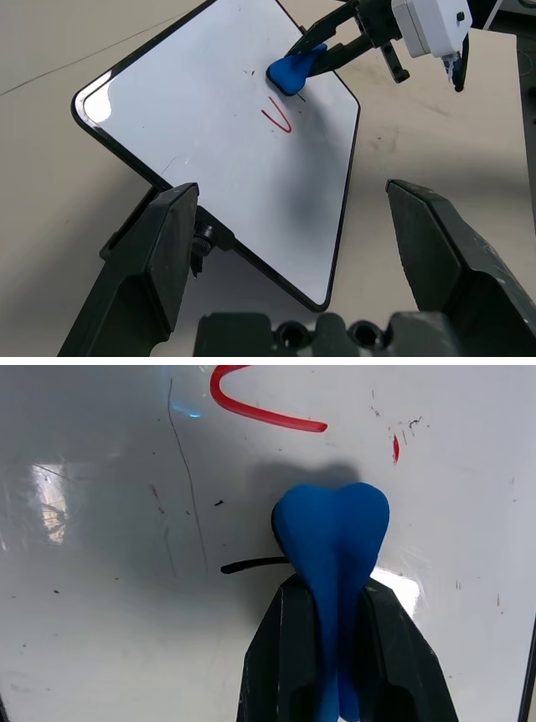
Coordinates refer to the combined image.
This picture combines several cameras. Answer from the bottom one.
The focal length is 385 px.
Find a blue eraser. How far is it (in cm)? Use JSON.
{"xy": [332, 537], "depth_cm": 10.8}
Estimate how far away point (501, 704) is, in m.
0.169
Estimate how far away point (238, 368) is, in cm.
11.3
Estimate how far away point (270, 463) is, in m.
0.122
